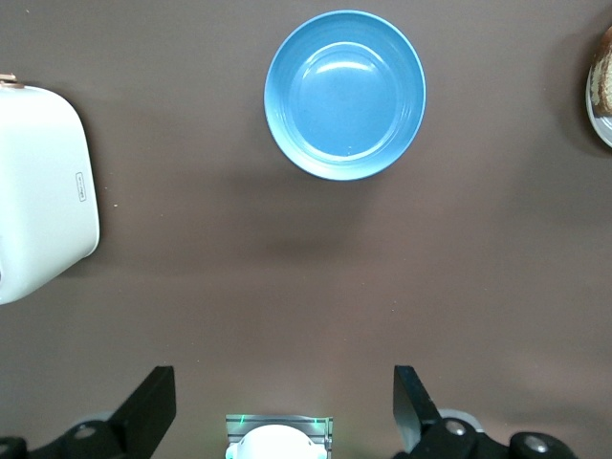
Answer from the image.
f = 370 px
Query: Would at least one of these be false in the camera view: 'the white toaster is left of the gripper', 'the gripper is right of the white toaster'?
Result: No
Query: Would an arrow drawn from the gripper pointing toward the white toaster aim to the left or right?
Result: Left
